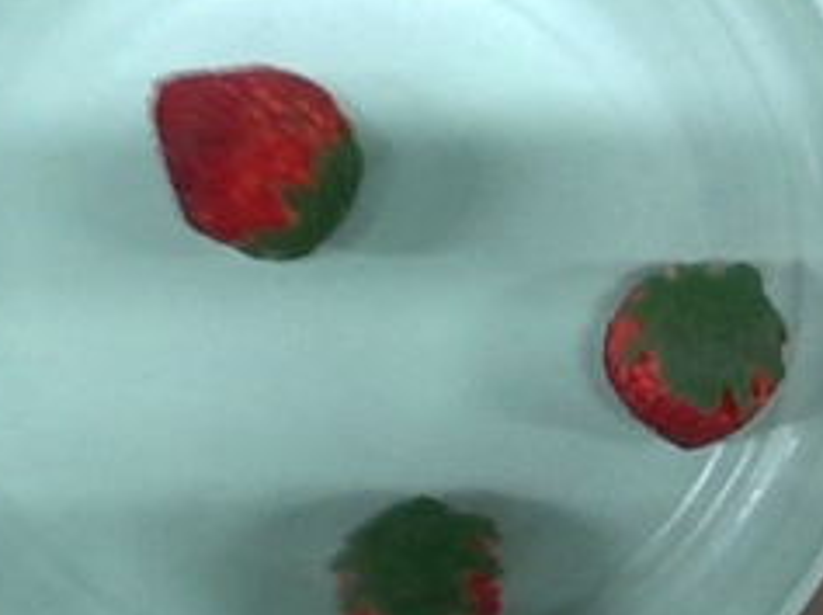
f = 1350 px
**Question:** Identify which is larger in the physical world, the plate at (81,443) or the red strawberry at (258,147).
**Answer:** the plate

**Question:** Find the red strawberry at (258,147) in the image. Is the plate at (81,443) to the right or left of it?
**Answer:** left

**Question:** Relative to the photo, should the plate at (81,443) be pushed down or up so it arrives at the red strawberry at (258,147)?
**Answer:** up

